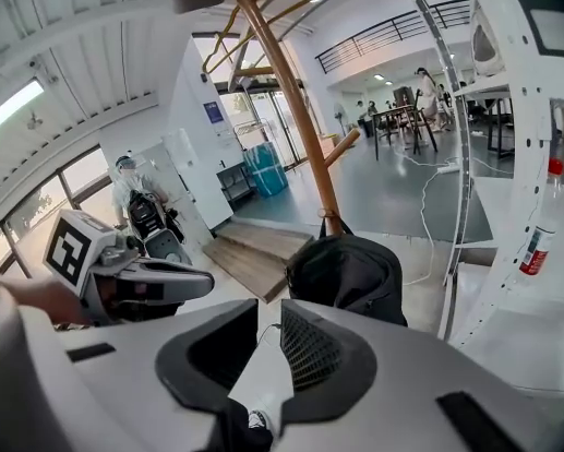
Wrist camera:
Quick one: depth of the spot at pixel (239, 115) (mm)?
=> 3291
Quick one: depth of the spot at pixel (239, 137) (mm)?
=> 3299
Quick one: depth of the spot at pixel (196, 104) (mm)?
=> 2482
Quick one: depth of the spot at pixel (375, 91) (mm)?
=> 3462
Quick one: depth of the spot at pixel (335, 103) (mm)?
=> 4257
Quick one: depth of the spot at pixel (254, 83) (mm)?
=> 3484
